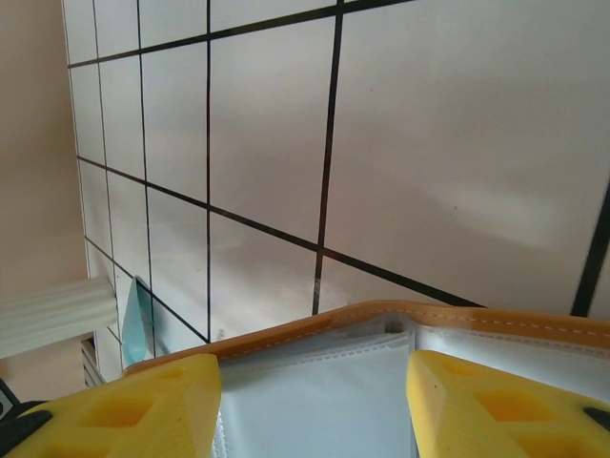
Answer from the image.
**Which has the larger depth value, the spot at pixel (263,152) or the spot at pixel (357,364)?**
The spot at pixel (263,152)

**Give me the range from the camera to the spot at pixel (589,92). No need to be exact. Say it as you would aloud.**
Ten centimetres

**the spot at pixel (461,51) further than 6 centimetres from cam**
Yes

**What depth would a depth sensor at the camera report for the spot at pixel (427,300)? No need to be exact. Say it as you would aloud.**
Fourteen centimetres

